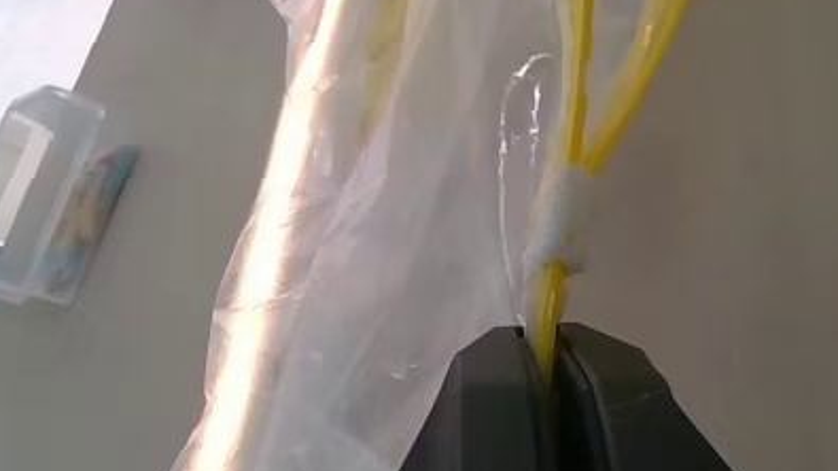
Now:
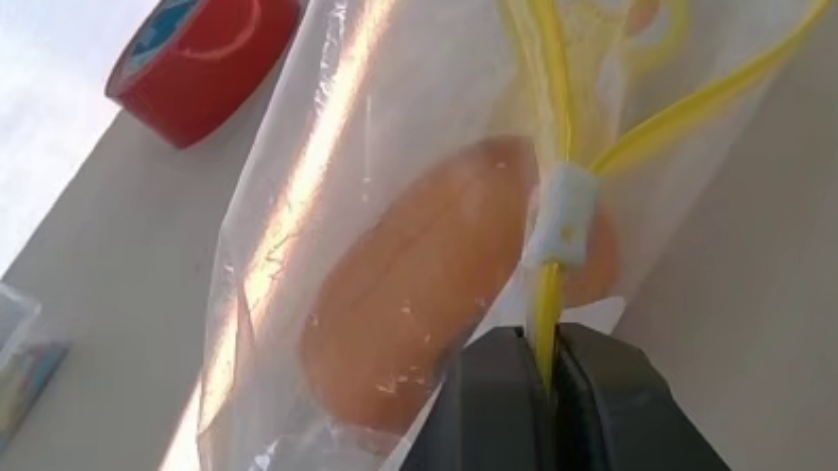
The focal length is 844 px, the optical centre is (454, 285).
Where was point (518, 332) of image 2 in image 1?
on the gripper
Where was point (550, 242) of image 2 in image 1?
moved
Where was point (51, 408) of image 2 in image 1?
[132, 208]
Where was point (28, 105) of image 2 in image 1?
out of view
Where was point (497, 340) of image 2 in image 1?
on the gripper
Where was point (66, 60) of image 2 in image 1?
out of view
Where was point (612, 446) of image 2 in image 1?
on the gripper
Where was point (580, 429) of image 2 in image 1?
on the gripper
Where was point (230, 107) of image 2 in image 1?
out of view
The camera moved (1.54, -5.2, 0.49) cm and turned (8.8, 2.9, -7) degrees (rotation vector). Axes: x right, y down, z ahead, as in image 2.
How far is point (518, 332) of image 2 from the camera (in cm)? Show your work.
Same point in image 1: it moves with the camera, so can't triangulate
Depth ≈ 9.4 cm
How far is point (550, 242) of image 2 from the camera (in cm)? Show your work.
Same point in image 1: it moved, so can't triangulate
Depth ≈ 9.5 cm
